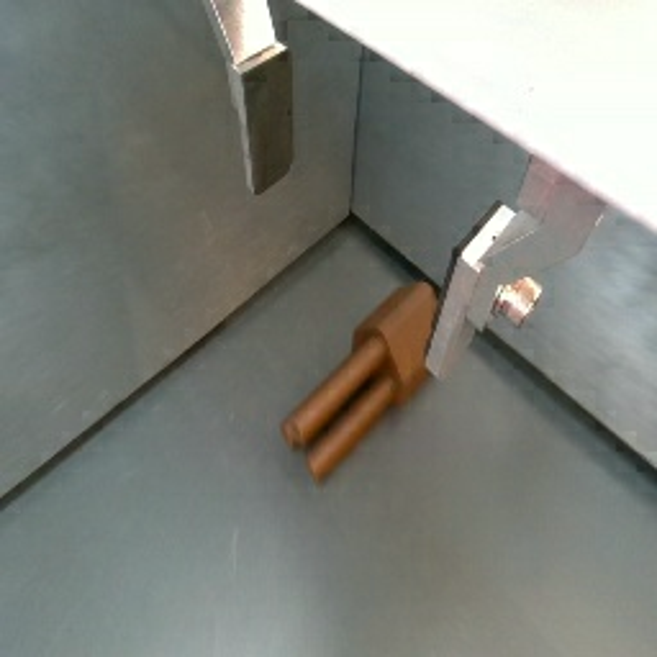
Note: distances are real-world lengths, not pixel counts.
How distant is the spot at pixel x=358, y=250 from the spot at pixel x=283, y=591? 183 mm
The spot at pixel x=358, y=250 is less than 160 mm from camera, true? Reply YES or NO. NO
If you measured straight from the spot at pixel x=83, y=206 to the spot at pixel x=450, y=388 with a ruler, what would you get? 222 mm
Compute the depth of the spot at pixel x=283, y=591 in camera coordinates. 188 mm
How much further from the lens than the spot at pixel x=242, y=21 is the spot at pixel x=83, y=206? 95 mm
